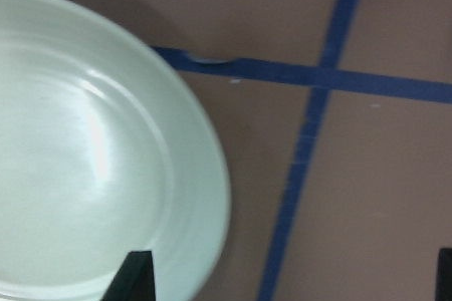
What about the plate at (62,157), within 7 cm of the jaw tips?
Answer:
nope
